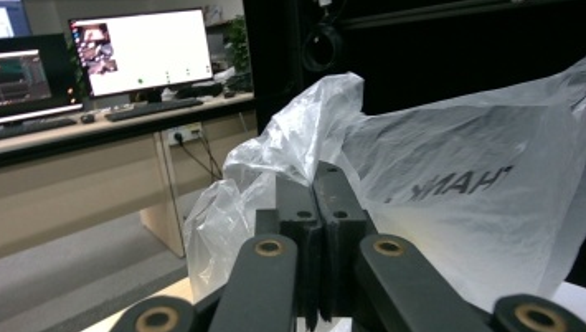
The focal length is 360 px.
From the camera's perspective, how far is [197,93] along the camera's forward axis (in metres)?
1.885

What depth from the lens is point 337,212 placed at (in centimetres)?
8.5

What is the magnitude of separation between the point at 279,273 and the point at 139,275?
74.36 inches

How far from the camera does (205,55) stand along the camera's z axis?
1.841 m

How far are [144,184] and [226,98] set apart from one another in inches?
22.70

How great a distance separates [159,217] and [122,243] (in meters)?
0.313

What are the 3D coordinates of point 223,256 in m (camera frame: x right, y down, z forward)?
(-0.031, 0.040, 0.158)

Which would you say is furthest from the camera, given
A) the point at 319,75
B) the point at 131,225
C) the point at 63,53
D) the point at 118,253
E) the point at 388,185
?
the point at 131,225

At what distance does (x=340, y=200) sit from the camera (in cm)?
9.1

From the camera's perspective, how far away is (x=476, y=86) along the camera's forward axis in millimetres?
1036

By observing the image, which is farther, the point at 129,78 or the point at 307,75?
the point at 129,78

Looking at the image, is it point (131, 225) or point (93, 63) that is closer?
point (93, 63)

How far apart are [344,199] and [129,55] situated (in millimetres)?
1850

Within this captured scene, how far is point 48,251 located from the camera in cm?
196.1

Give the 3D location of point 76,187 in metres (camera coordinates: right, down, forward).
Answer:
(-0.885, 0.088, 1.421)

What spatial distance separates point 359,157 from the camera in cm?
16.6

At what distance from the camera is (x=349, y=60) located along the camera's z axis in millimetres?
1351

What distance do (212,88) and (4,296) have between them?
1.407 m

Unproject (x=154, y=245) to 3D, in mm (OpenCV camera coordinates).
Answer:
(-782, 446, 1981)

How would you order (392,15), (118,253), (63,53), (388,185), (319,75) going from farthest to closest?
(118,253)
(63,53)
(319,75)
(392,15)
(388,185)

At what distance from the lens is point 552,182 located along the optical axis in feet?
0.554

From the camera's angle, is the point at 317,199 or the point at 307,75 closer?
the point at 317,199

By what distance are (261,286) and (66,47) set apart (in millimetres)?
1924
